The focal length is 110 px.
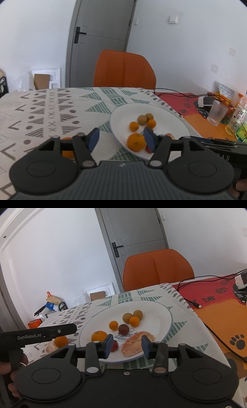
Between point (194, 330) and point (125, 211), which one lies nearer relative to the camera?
point (194, 330)

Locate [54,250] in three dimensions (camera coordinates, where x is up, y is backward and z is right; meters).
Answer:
(0.953, -1.403, -1.168)

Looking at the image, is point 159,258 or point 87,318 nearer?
point 87,318

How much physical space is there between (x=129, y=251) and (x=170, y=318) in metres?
1.516

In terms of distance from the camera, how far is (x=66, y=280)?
164.2 cm

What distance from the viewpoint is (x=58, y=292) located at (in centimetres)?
172.2

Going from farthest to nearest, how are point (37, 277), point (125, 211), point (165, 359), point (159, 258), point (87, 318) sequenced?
point (37, 277) → point (125, 211) → point (159, 258) → point (87, 318) → point (165, 359)

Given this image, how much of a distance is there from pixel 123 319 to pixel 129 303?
0.055 meters

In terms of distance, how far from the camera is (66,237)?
4.377 ft

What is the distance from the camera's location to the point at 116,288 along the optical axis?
1728 mm

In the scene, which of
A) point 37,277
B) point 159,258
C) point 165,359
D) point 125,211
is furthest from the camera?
point 37,277

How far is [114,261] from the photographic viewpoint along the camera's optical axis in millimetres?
1541

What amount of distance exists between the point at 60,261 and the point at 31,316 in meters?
1.461

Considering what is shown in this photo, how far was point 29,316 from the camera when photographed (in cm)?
191.3

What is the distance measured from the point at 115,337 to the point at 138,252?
1514 millimetres

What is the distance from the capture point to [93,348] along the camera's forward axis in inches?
3.28

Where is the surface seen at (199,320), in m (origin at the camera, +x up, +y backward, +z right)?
(-0.023, -0.209, 0.155)

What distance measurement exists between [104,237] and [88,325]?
60.65 inches

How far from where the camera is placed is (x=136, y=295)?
0.434 meters

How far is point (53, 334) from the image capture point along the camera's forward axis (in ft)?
0.441

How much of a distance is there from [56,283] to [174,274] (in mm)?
1798

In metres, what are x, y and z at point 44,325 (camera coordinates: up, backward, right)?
(-0.079, -0.462, -0.406)

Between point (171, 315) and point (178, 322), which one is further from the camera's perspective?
point (178, 322)
